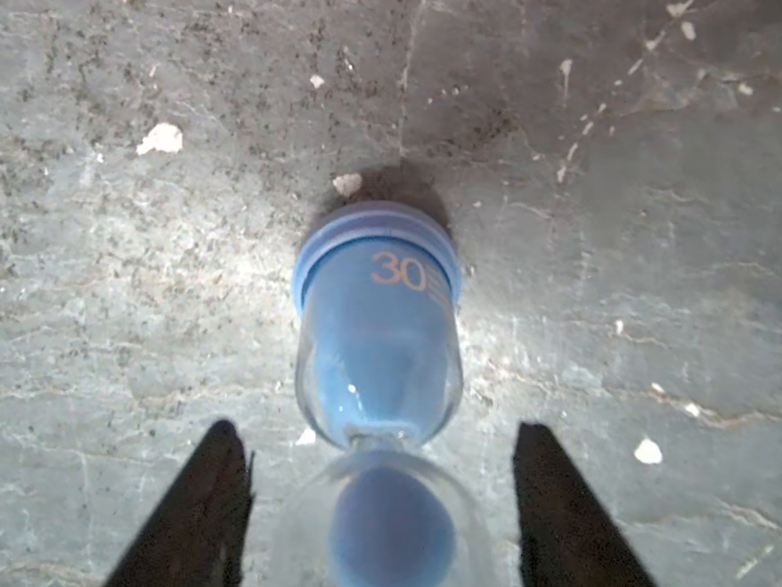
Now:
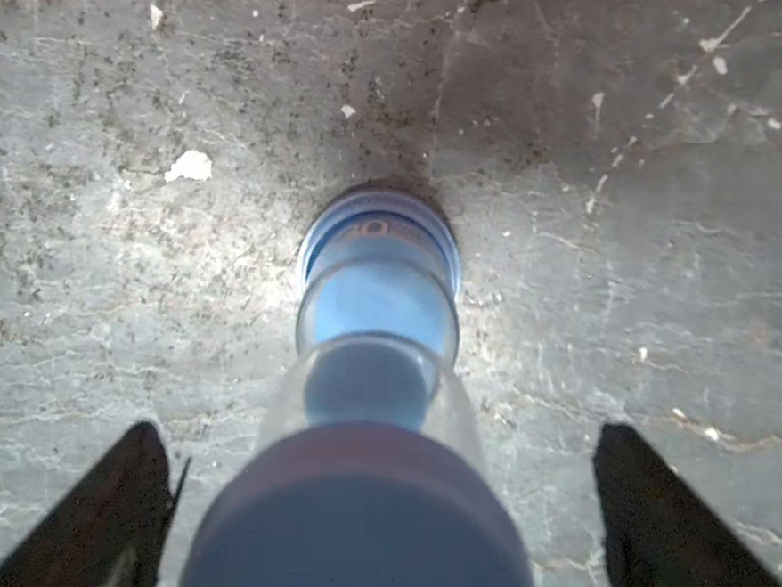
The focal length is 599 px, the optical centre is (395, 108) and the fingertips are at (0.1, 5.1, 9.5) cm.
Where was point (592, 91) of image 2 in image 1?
[560, 58]
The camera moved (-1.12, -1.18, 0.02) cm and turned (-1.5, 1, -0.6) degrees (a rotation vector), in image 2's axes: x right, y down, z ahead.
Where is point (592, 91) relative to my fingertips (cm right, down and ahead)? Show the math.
Same point in image 1: (560, 58)
Lens distortion: small
With the camera's turn undone = (560, 58) rotated by (1.5, -1, 0.6) degrees = (550, 44)
Disparity in y = 44 − 91 = -47 px
Pixels from centre = 44 − 108 = -64 px
Depth = (focal length × move down − pixels from centre × move ahead) / disparity = (599 × (-1.18) − (-64) × 0.02) / (-47) = (-706.82 − (-1.28)) / (-47) = -705.54 / (-47) = 15.0 cm
Right of the camera = (x − centre x) × depth / focal length = (592 − 395) × 15.0 / 599 = 4.9 cm
Down from the camera = (y − centre y) × depth / focal length = (91 − 108) × 15.0 / 599 = -0.4 cm
From the fingertips = (right, down, depth) − fingertips = (4.9, -0.4, 15.0) − (0.1, 5.1, 9.5) = (4.8, -5.5, 5.5) cm
Between the fingers? no
